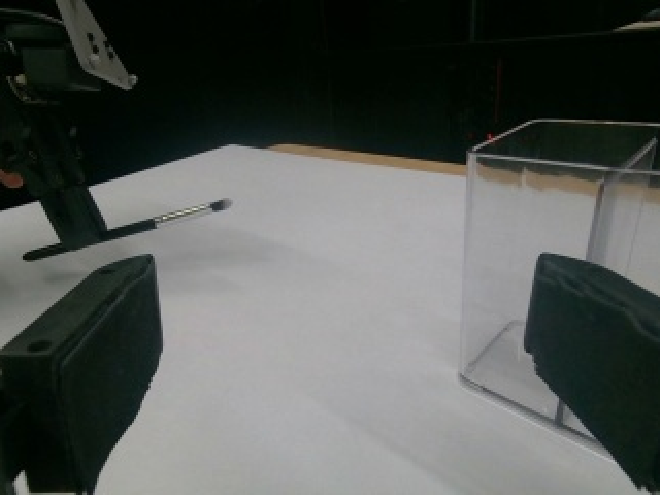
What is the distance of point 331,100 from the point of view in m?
1.568

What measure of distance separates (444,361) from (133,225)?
0.733ft

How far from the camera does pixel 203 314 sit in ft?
0.873

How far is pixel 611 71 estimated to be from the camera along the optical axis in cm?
158.1

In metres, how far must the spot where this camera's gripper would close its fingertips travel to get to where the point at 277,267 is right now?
0.205

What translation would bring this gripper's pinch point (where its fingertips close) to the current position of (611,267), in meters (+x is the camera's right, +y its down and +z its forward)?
(0.083, -0.001, 0.027)

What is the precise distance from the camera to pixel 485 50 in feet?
3.665

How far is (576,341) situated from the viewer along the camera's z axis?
0.085 m

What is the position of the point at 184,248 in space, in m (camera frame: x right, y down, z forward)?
(-0.118, 0.001, 0.355)

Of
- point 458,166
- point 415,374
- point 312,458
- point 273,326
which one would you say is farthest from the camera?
point 458,166

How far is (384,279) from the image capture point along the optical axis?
0.946 ft

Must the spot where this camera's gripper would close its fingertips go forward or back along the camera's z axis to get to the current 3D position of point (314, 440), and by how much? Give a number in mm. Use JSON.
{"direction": "forward", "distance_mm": 65}

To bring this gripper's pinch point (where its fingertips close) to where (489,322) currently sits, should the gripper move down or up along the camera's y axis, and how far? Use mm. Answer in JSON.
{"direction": "down", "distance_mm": 23}

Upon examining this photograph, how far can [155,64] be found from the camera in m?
1.078

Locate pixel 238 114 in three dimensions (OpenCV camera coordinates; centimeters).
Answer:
(-27.8, -40.0, 133.3)

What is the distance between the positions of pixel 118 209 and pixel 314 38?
121.3 cm

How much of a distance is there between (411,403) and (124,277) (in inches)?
5.82

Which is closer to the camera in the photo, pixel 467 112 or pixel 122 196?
pixel 122 196

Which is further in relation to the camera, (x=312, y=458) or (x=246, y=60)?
(x=246, y=60)

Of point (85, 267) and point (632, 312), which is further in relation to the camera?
point (85, 267)

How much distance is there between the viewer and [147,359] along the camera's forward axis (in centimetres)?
8.5

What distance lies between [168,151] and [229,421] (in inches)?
42.64

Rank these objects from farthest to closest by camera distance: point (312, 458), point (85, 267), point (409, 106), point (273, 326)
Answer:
point (409, 106)
point (85, 267)
point (273, 326)
point (312, 458)

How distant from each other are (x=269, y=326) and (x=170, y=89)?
1051 mm

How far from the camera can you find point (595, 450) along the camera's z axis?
167 mm

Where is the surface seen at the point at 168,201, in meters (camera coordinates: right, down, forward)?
(-0.172, -0.049, 0.466)

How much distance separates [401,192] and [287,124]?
1.168m
